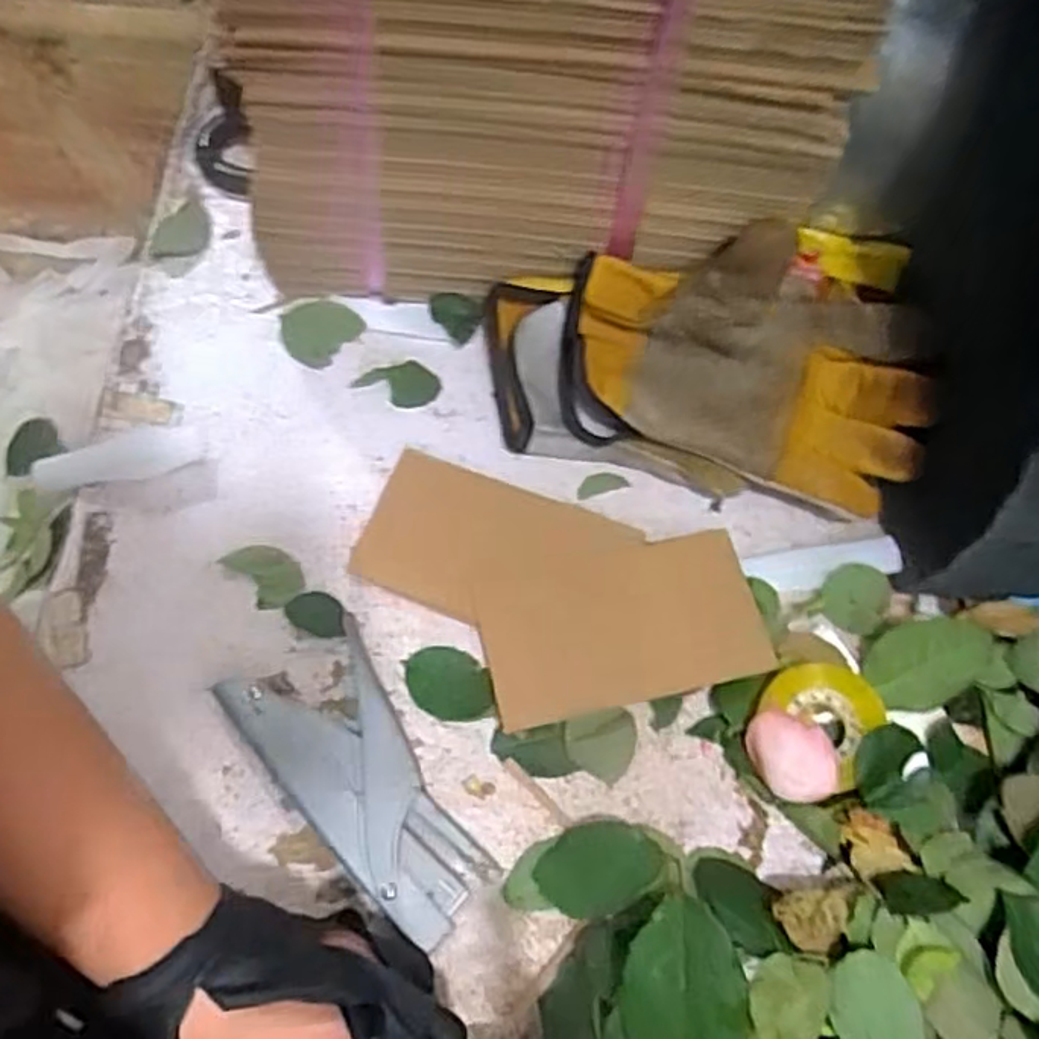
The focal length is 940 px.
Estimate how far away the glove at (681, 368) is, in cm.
48.7
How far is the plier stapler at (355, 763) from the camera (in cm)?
43.0
